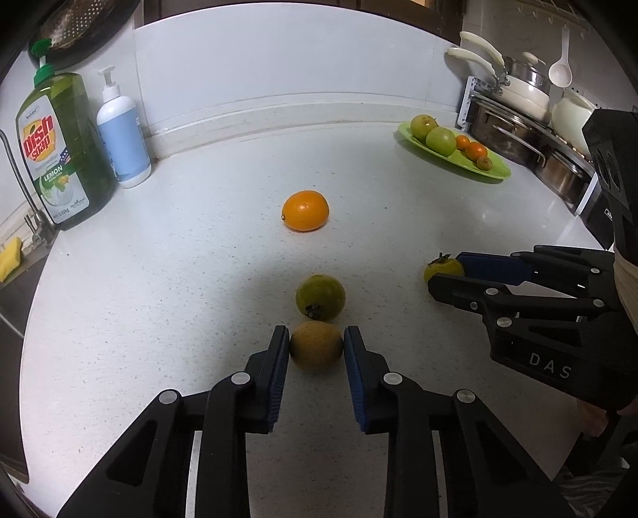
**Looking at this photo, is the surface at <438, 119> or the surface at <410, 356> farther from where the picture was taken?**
The surface at <438, 119>

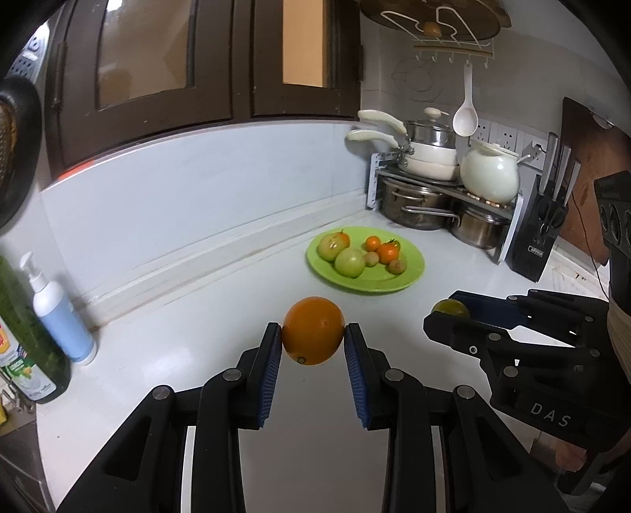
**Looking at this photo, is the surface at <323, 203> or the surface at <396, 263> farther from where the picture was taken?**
The surface at <323, 203>

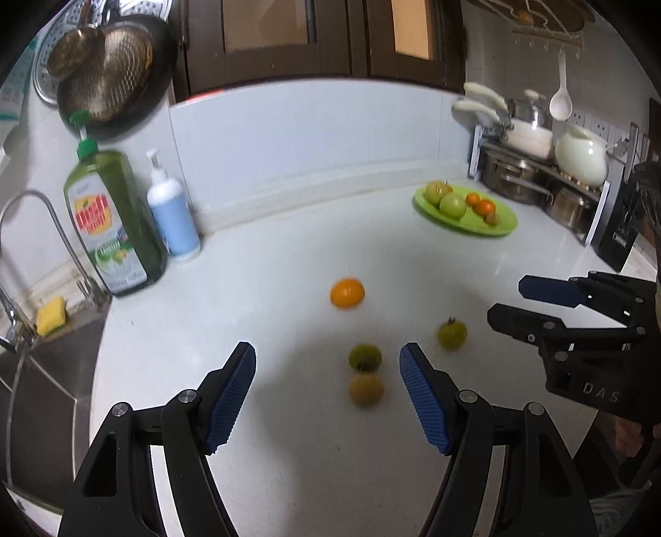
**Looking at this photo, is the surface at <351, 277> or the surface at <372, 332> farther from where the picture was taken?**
The surface at <351, 277>

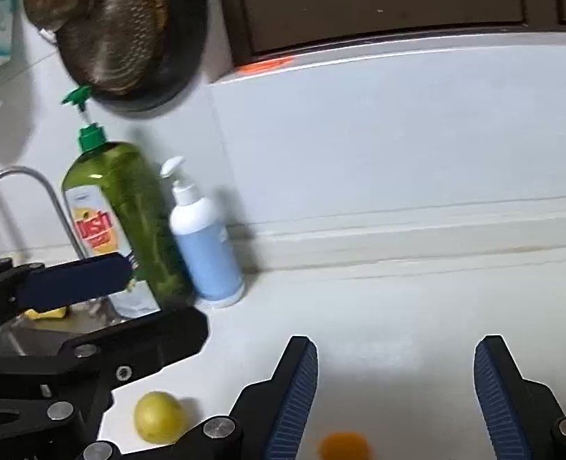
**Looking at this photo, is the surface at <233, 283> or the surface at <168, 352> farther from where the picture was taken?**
The surface at <233, 283>

